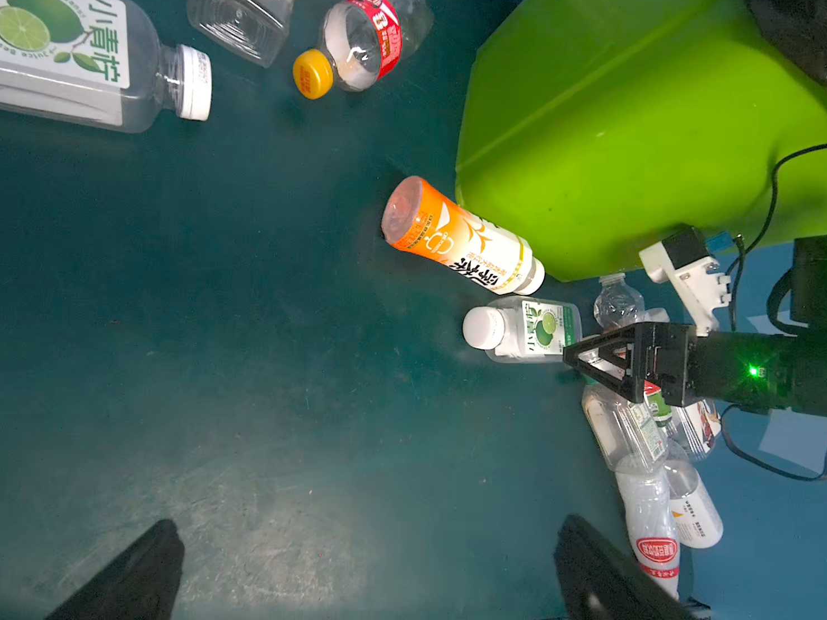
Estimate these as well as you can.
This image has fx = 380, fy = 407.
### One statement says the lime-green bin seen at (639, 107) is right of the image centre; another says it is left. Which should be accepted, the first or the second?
The first

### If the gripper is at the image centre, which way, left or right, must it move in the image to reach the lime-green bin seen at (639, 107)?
Right

